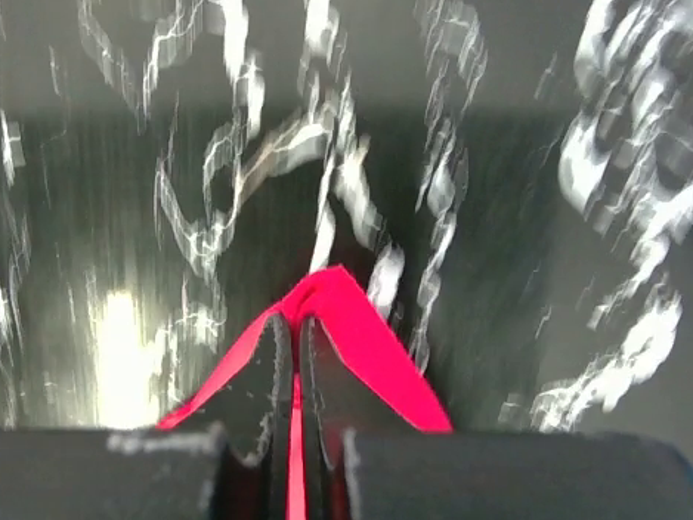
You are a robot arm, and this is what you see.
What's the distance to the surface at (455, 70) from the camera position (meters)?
0.220 m
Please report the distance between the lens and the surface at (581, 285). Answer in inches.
9.1 in
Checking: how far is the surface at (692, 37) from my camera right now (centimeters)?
22.0 cm
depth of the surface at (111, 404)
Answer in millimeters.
233 mm
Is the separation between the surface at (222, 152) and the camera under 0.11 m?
No
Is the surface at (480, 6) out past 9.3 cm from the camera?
Yes
